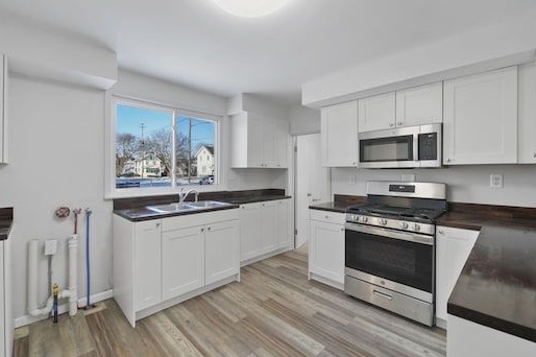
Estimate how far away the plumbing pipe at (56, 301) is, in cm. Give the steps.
Edges: (55, 283), (55, 323)
Physical size ≈ 36.2 cm
Size in pixels = 323 − 283 = 40 px
Focal length ≈ 260 px
Distance from the camera = focal length × physical size / size in pixels = 260 × 36.2 / 40 = 235.3 cm
